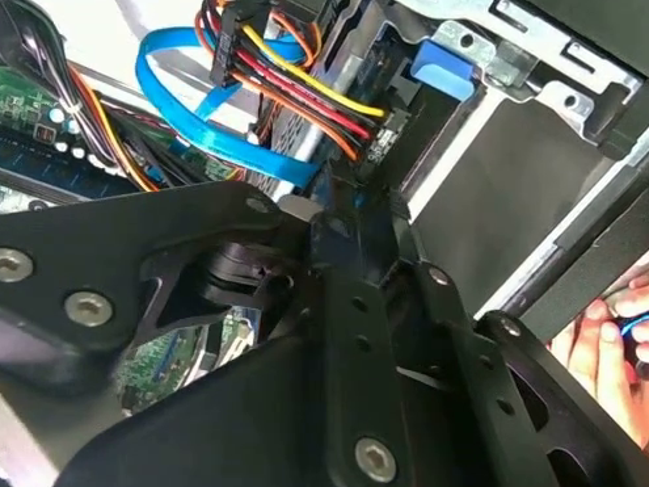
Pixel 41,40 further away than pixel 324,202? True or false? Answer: True.
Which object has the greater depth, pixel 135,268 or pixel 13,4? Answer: pixel 13,4
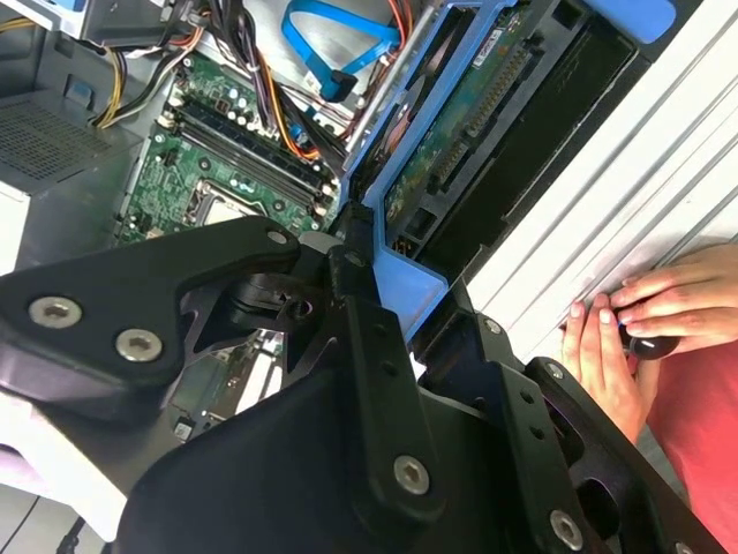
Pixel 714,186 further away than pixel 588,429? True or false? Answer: True.
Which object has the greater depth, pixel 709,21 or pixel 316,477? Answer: pixel 709,21
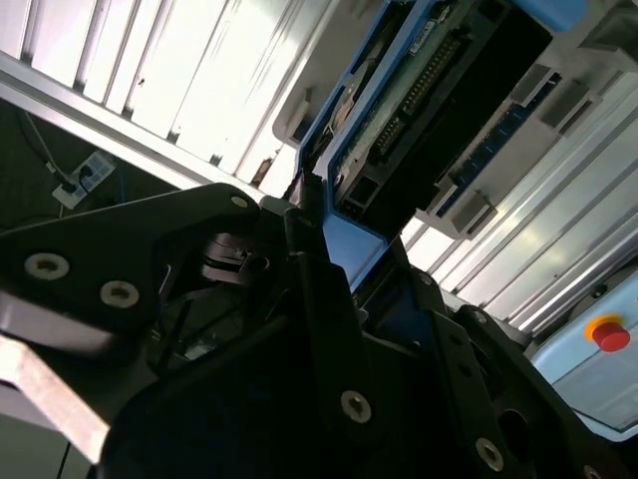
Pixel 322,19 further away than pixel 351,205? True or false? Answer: True.
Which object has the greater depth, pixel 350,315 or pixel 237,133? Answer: pixel 237,133
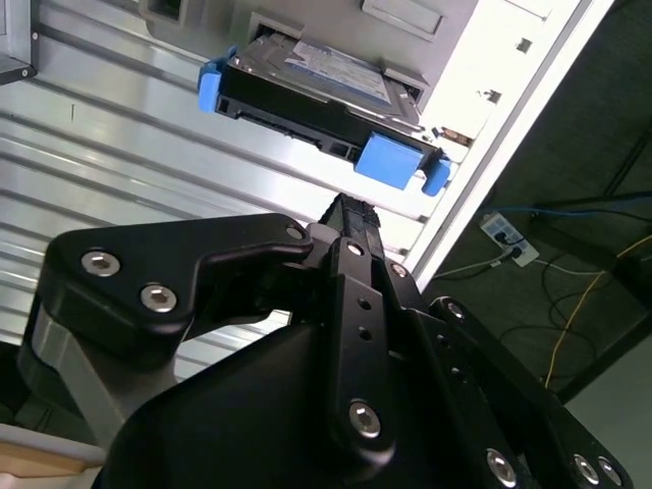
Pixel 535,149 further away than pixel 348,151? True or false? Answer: True.
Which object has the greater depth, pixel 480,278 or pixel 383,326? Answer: pixel 480,278
